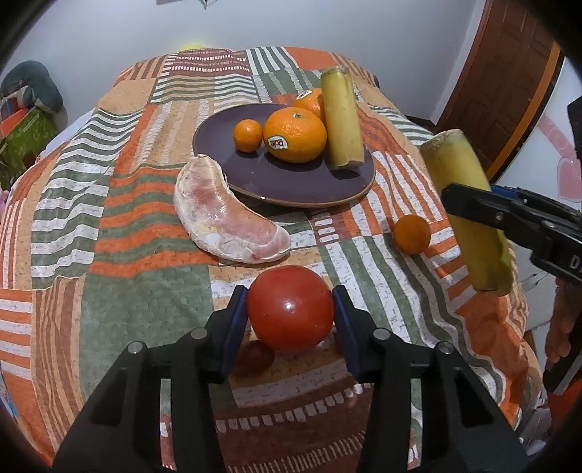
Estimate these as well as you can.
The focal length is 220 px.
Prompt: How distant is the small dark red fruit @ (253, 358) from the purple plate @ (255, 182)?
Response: around 13.8 cm

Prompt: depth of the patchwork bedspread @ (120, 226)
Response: around 15.2 cm

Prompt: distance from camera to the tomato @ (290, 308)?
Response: around 10.0 cm

